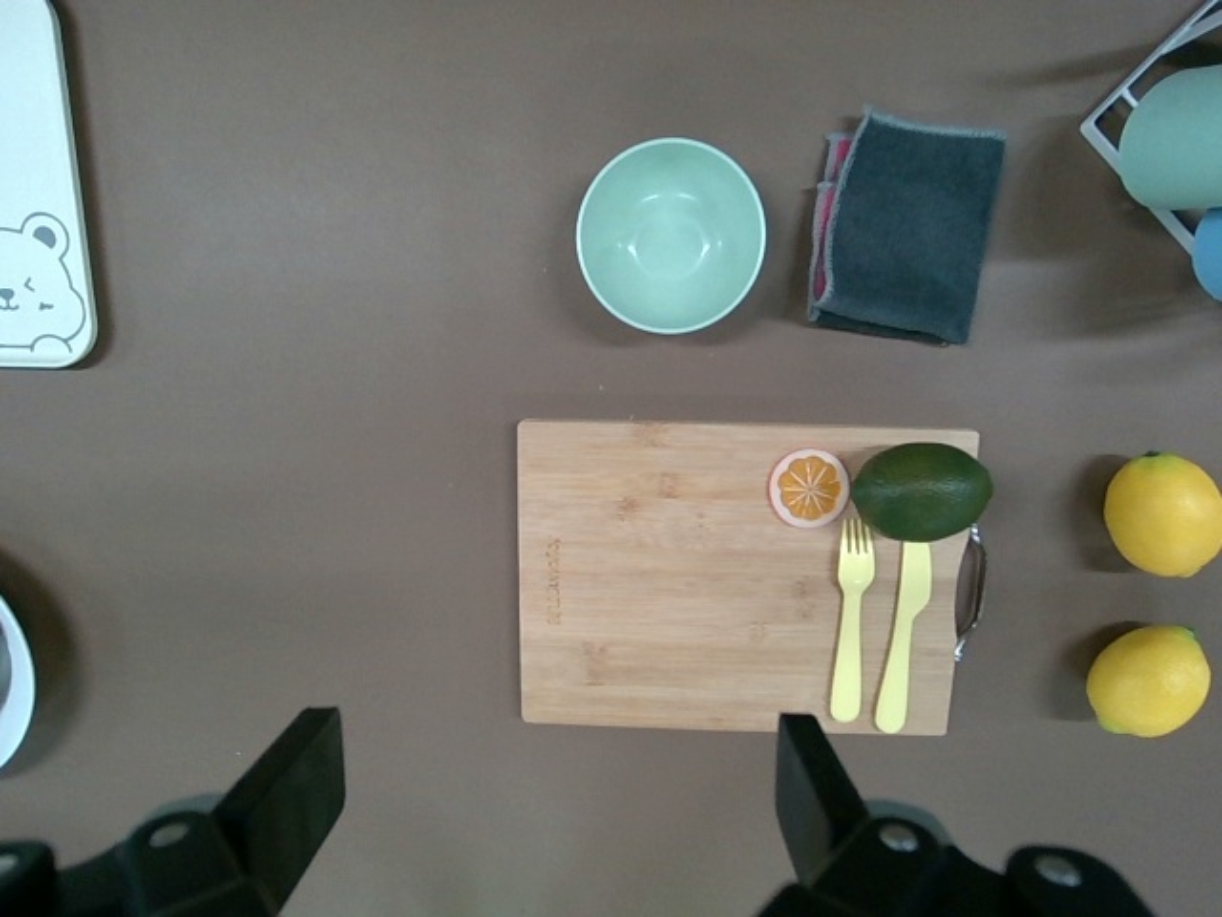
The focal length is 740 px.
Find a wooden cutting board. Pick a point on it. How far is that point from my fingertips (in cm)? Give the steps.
Where the fingertips would meet: at (567, 730), depth ~ 16.4 cm
Wooden cutting board: at (676, 610), depth ~ 56.2 cm
Ahead = object depth - fingertip depth = 56.2 - 16.4 = 39.8 cm
Right of the fingertips ~ 5.7 cm
Down from the fingertips ~ 5.3 cm
Distance = sqrt(ahead**2 + right**2 + down**2) = sqrt(39.8**2 + 5.7**2 + 5.3**2) = 40.6 cm
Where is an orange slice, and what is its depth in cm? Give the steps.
Pixel: (808, 486)
Edge pixels: (809, 449), (809, 526)
Apparent span = 526 - 449 = 77 px
True span ~ 5.6 cm
Distance = focal length * true span / apparent span = 740 * 5.6 / 77 = 53.8 cm
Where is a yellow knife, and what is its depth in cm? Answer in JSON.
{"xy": [913, 568], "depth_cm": 54.3}
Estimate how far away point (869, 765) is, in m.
0.587
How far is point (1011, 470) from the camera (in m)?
0.540
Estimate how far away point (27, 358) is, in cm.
55.6
